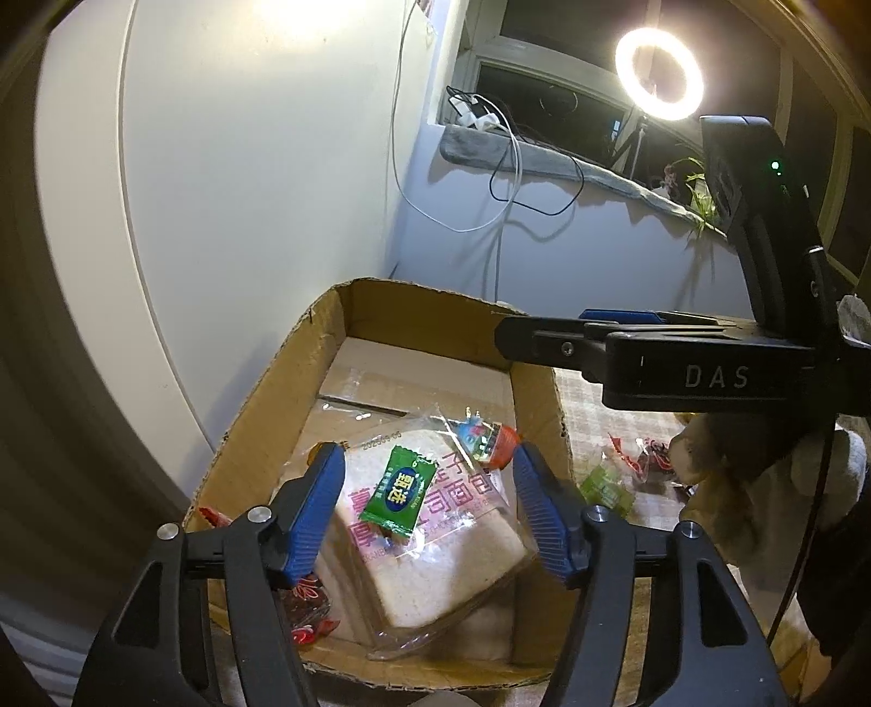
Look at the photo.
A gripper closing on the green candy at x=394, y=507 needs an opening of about 2.2 centimetres.
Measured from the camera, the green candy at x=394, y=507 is 14.2 centimetres away.
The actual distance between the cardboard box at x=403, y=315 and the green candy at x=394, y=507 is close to 17.9 centimetres.
